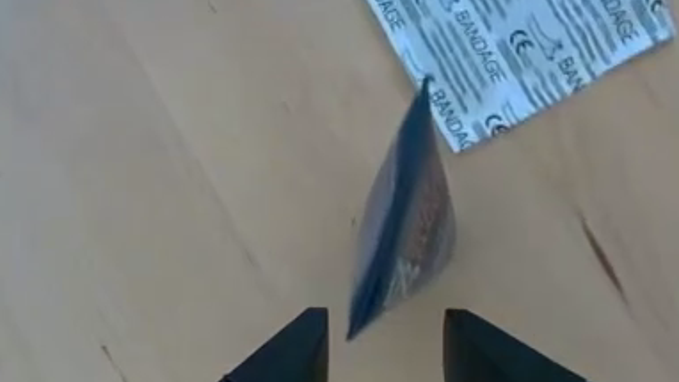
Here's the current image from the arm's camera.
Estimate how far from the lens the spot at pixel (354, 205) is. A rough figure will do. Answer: 20 centimeters.
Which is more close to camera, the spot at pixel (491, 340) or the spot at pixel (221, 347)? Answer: The spot at pixel (491, 340).
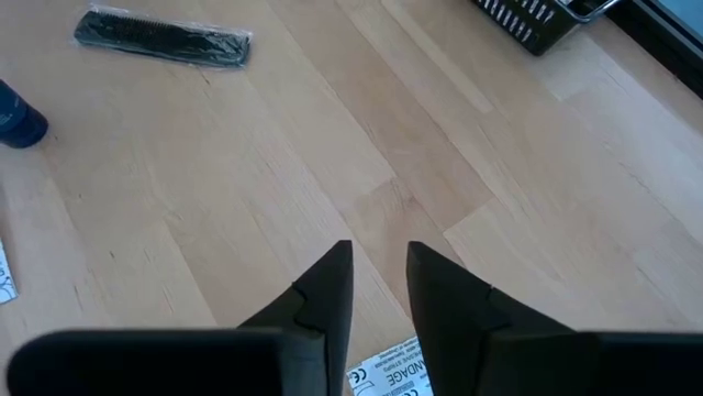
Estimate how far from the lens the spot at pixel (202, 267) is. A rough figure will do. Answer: 21 centimeters.
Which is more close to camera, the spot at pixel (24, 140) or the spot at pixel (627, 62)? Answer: The spot at pixel (24, 140).
